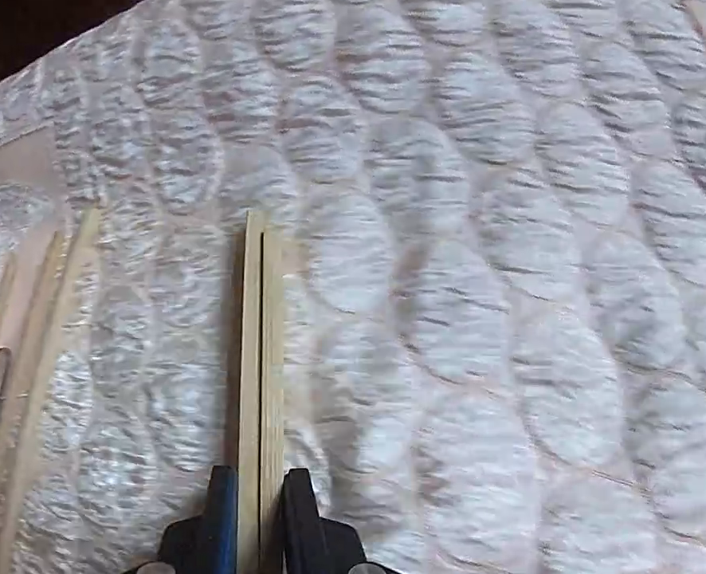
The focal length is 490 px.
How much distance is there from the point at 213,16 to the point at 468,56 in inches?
4.01

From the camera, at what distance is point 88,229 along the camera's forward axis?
0.177 m

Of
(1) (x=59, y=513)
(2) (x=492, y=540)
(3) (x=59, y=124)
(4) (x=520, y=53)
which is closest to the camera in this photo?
(2) (x=492, y=540)

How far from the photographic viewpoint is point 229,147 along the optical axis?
0.174 meters

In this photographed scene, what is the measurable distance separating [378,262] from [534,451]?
2.70 inches

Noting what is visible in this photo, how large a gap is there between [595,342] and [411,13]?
13.0cm

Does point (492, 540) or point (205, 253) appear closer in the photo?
point (492, 540)

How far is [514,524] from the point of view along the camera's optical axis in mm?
100

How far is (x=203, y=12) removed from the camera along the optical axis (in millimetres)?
176

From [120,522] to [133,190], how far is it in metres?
0.126

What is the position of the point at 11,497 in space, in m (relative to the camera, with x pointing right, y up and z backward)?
(-0.114, -0.070, -0.125)

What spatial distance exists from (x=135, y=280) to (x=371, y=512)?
11.3 cm

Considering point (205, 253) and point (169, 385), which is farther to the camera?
point (205, 253)

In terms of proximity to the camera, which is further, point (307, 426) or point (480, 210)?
point (480, 210)

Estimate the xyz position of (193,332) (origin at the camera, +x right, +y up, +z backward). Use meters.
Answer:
(-0.049, -0.014, -0.145)

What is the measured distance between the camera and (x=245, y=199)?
166 mm

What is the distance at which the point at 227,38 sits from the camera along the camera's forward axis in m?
0.175

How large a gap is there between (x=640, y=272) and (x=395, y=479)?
0.301 feet

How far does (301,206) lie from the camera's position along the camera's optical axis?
0.521ft

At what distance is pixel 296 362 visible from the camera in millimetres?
133

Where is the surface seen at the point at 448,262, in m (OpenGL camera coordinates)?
(0.028, 0.007, -0.140)

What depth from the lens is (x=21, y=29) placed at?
0.597 m

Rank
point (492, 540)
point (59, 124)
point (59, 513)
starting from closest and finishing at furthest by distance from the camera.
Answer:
1. point (492, 540)
2. point (59, 513)
3. point (59, 124)
